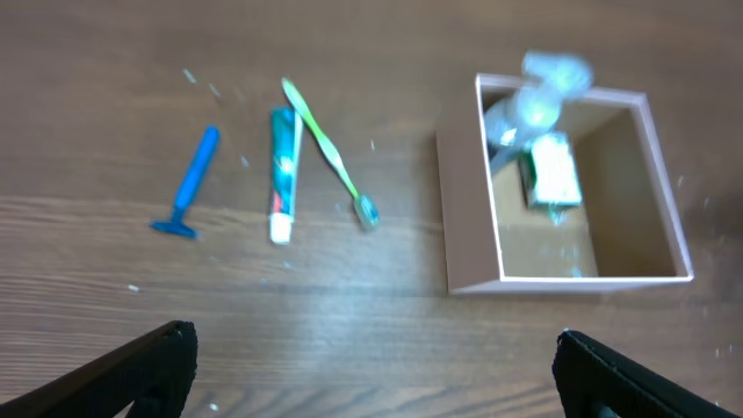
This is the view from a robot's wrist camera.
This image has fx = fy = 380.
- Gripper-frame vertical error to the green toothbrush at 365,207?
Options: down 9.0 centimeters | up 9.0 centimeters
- down 9.0 centimeters
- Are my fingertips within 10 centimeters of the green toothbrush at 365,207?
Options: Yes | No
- No
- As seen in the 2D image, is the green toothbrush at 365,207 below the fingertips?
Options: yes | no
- no
